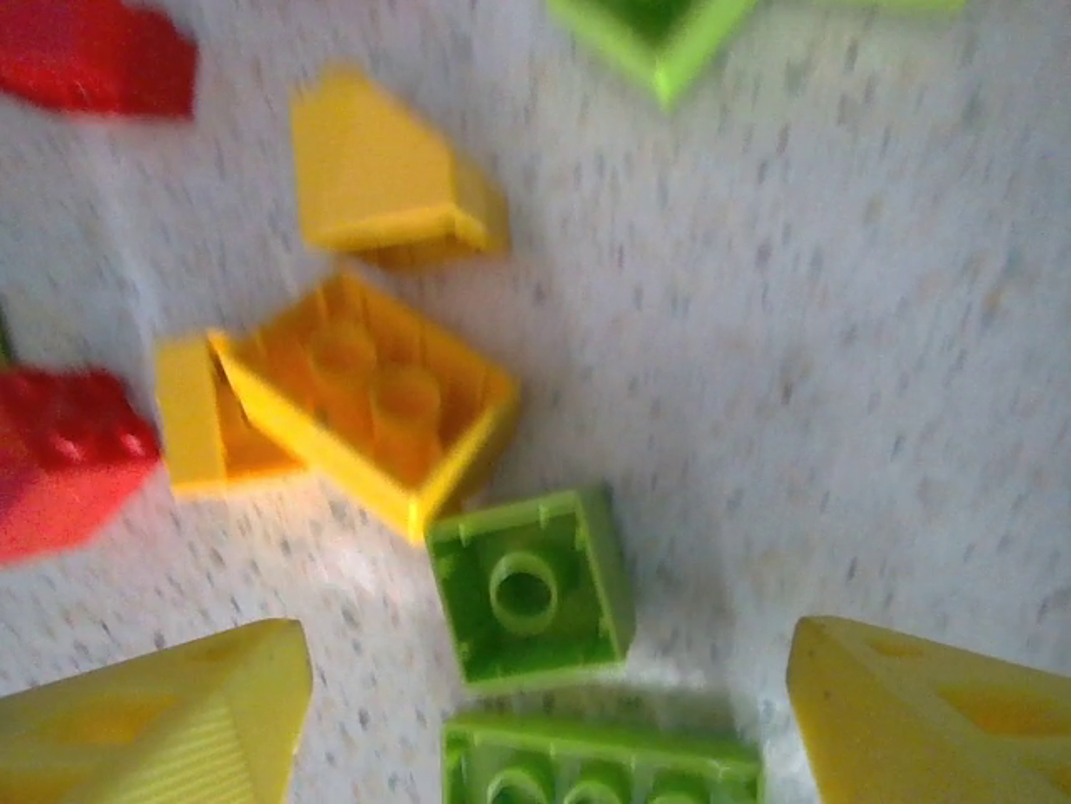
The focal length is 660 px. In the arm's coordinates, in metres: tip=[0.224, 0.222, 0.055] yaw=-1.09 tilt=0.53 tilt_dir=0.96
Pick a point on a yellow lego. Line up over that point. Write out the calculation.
Yellow lego: pixel (368, 402)
Spot straight below the gripper: (588, 597)
Offset right in the image ≈ -0.039 m
Offset up in the image ≈ 0.037 m
Image right, in the arm's axes = (cos(yaw), sin(yaw)) = (cos(-1.09), sin(-1.09)) = (0.462, -0.887)
Image up, in the arm's axes = (-sin(yaw), cos(yaw)) = (0.887, 0.462)
Move = offset right × image right + offset up × image up = -0.039 × (0.462, -0.887) + 0.037 × (0.887, 0.462) = (0.015, 0.052) m
Target = tip + move = (0.224, 0.222) + (0.015, 0.052) = (0.239, 0.274) m
Distance to move = √(0.015² + 0.052²) = 0.054 m
Already lined up (within 0.02 m)? 0.054 ≥ 0.02, so no
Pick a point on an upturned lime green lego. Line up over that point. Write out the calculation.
Upturned lime green lego: pixel (527, 587)
Spot straight below the gripper: (588, 597)
Offset right in the image ≈ -0.012 m
Offset up in the image ≈ 0.002 m
Image right, in the arm's axes = (cos(yaw), sin(yaw)) = (cos(-1.09), sin(-1.09)) = (0.462, -0.887)
Image up, in the arm's axes = (-sin(yaw), cos(yaw)) = (0.887, 0.462)
Move = offset right × image right + offset up × image up = -0.012 × (0.462, -0.887) + 0.002 × (0.887, 0.462) = (-0.004, 0.012) m
Target = tip + move = (0.224, 0.222) + (-0.004, 0.012) = (0.220, 0.234) m
Distance to move = √((-0.004)² + 0.012²) = 0.013 m
Already lined up (within 0.02 m)? 0.013 < 0.02, so yes
